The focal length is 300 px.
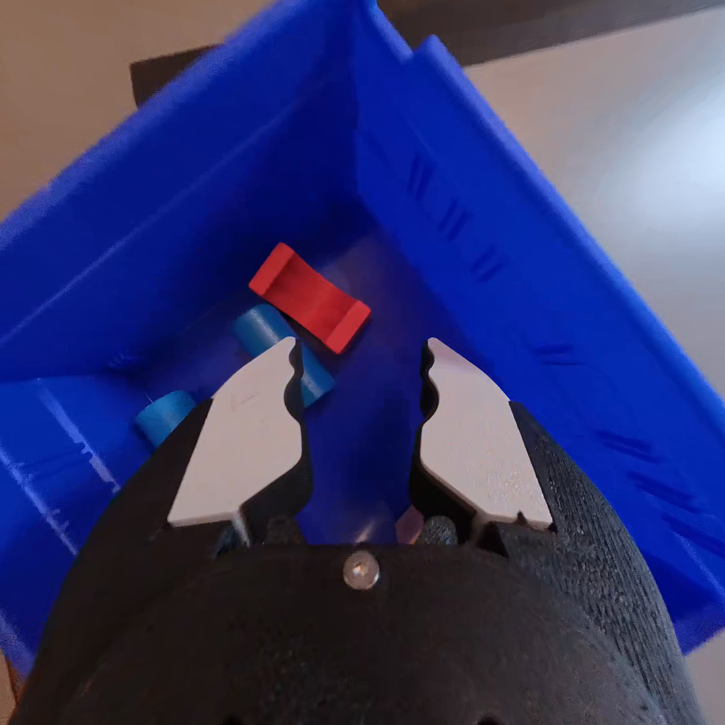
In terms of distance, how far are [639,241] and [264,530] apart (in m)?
0.249

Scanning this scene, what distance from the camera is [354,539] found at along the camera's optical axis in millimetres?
190

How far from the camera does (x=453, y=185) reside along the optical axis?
112 millimetres

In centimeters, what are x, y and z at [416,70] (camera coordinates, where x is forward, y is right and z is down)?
(9.4, 1.7, -9.0)

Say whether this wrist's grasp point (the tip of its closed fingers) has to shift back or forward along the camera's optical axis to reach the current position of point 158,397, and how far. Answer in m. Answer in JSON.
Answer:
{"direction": "forward", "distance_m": 0.048}

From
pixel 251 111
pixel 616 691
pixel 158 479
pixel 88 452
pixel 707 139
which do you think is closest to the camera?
pixel 616 691

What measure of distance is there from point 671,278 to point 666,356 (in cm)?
14.9

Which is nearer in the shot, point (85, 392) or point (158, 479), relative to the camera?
point (158, 479)

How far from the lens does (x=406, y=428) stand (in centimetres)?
18.9

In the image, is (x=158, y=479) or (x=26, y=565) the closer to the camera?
(x=158, y=479)

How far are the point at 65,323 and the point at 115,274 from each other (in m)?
0.032

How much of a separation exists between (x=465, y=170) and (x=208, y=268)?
12.9cm

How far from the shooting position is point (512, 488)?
2.65 inches

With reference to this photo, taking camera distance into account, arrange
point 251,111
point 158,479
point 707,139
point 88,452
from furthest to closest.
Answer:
point 707,139 > point 88,452 > point 251,111 > point 158,479

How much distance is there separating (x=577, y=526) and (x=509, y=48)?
0.853 feet

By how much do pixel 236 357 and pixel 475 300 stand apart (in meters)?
0.143

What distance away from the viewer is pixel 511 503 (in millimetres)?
64

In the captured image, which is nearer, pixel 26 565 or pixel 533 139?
pixel 26 565

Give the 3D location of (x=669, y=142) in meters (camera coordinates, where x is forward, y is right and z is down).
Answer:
(0.183, 0.184, -0.132)

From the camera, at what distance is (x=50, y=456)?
13.1 cm

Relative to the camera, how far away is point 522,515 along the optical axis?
0.203ft

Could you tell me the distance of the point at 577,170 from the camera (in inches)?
7.29

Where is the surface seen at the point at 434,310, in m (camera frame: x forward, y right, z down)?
(0.187, 0.044, -0.032)

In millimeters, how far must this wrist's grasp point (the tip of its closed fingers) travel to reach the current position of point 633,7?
263

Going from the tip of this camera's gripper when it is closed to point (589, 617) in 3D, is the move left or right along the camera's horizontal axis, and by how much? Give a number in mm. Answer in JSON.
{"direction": "right", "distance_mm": 36}

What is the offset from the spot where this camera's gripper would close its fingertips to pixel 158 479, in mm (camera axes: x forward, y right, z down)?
(-76, -45, 35)

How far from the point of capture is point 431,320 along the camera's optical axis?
187 millimetres
